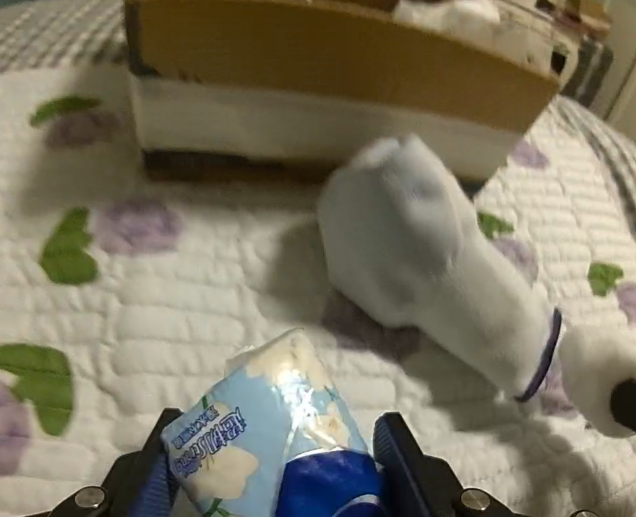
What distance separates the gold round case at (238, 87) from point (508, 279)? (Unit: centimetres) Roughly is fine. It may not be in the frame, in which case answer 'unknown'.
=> unknown
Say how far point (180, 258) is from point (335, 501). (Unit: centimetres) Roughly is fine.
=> 12 centimeters
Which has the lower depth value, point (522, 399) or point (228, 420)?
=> point (228, 420)
